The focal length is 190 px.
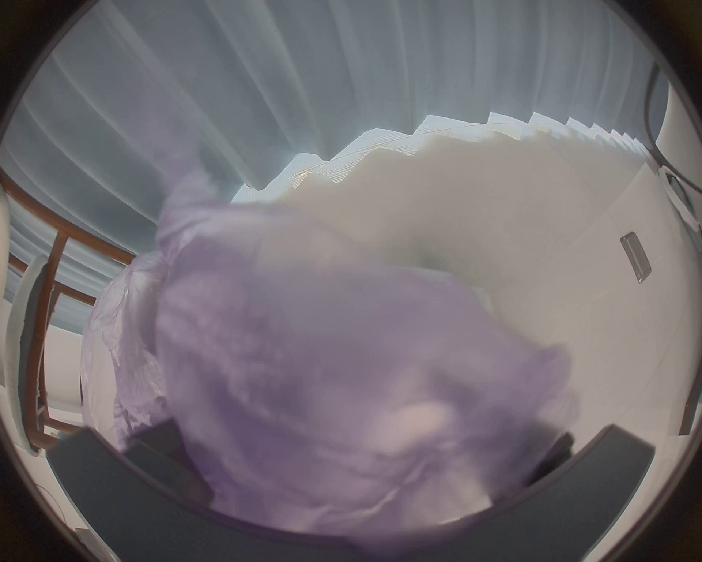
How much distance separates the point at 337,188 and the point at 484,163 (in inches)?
14.25

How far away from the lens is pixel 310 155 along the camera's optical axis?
1.549ft

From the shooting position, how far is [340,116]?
1.203ft

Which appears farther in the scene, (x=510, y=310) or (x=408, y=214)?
(x=408, y=214)

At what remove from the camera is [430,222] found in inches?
13.00

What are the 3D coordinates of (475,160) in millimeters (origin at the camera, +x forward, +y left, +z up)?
(357, -297, 288)

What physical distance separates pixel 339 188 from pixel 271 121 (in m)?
0.254

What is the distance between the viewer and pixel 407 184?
37.8 cm

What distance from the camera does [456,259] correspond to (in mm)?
292

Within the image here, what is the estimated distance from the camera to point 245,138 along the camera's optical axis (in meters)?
0.346

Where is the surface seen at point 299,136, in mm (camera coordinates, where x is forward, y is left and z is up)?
(405, 132, 368)

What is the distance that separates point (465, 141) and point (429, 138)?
0.326 feet

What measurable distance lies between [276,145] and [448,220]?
462mm

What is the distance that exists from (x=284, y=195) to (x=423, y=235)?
1.212ft

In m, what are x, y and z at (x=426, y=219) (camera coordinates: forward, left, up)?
(0.334, -0.141, 0.117)

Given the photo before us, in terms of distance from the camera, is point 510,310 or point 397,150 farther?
point 397,150

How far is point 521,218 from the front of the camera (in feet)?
0.919

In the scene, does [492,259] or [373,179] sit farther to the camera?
[373,179]

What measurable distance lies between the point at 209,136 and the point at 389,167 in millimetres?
420

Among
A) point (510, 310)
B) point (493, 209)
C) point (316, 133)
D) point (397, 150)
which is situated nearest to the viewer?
point (510, 310)

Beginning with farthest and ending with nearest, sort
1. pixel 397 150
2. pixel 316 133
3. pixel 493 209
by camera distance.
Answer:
pixel 397 150, pixel 316 133, pixel 493 209

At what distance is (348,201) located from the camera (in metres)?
0.401

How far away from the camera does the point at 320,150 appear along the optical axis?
1.350 feet
